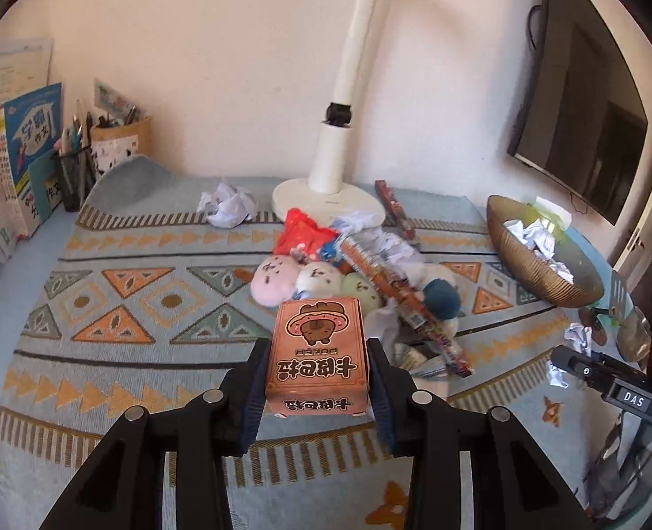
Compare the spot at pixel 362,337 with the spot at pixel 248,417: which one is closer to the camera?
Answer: spot at pixel 248,417
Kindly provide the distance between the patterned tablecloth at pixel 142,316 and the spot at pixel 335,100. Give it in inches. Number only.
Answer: 12.9
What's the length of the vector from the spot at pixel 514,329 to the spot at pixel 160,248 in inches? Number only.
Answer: 16.3
